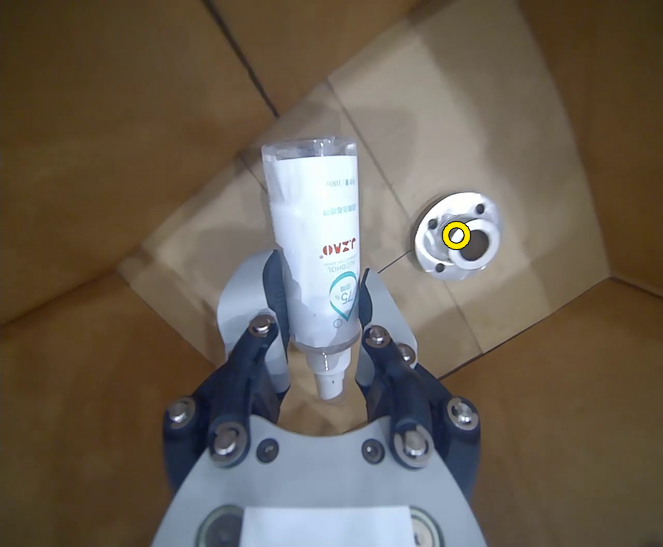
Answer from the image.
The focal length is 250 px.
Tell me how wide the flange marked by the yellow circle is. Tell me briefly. Best guess: 0.049 meters.
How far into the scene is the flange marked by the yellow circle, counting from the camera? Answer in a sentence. I'd estimate 0.140 meters.
